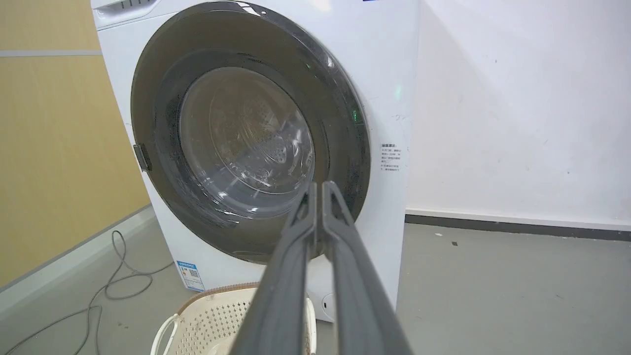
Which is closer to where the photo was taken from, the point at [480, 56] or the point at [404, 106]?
point at [404, 106]
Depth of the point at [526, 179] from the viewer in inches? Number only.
31.2
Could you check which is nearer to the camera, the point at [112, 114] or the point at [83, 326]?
point at [83, 326]
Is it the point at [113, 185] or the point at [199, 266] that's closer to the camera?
point at [199, 266]
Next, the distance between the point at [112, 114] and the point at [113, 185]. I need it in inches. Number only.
11.6
